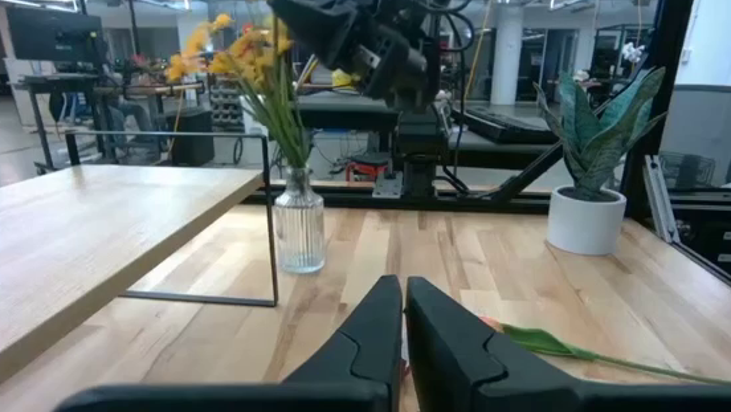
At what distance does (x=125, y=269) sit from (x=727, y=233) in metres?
0.941

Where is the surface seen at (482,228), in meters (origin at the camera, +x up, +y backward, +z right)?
(-0.037, -0.707, 0.193)

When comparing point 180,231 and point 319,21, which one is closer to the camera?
point 180,231

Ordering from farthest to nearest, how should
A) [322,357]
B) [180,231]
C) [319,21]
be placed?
[319,21] > [180,231] > [322,357]

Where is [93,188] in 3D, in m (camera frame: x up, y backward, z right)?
(0.015, -0.364, -0.233)

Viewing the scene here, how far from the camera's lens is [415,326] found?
89mm

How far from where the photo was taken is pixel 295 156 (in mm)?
505

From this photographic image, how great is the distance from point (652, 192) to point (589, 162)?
18.5 centimetres

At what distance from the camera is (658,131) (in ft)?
2.234

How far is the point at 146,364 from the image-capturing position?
0.383 meters

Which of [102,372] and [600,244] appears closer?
[102,372]

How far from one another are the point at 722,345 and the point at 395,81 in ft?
1.378

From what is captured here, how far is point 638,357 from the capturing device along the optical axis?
1.316 feet

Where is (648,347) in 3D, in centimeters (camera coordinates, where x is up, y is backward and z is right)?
(-14.0, -41.4, 27.8)

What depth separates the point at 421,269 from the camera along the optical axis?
56.7 centimetres

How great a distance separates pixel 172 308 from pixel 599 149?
0.581m

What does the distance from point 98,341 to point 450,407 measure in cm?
45.9

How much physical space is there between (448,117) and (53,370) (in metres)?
0.635

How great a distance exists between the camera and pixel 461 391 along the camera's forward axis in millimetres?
63

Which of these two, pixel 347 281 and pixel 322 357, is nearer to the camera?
pixel 322 357

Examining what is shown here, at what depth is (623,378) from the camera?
37.4cm

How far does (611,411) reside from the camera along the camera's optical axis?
0.035 meters

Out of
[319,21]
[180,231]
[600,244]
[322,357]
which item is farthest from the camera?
[600,244]
